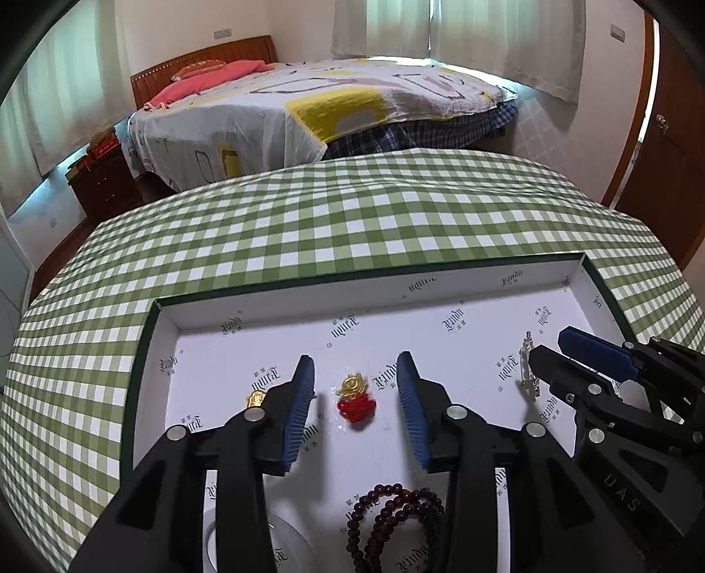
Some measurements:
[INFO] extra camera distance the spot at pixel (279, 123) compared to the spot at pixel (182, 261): 132 mm
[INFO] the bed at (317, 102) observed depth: 356 mm
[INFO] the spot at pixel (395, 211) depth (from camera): 235 mm
